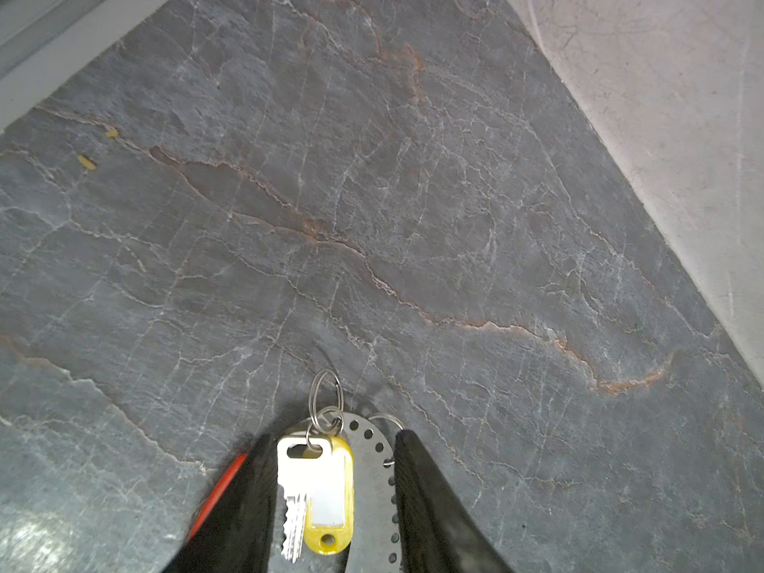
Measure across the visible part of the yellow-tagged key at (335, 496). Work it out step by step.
Physical span: about 1.9 cm
Edges: (310, 493), (354, 499)
Apparent span = sqrt((354 - 310)^2 + (499 - 493)^2) = 44 px
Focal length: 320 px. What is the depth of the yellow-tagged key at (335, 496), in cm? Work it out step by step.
Distance from the camera = focal length * physical span / apparent span = 320 * 1.9 / 44 = 13.8 cm
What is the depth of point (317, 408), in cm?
14.4
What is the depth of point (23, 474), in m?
0.111
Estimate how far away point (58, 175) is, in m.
0.117
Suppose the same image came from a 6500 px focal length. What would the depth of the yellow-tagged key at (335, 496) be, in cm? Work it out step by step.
Distance from the camera = focal length * physical span / apparent span = 6500 * 1.9 / 44 = 280.7 cm
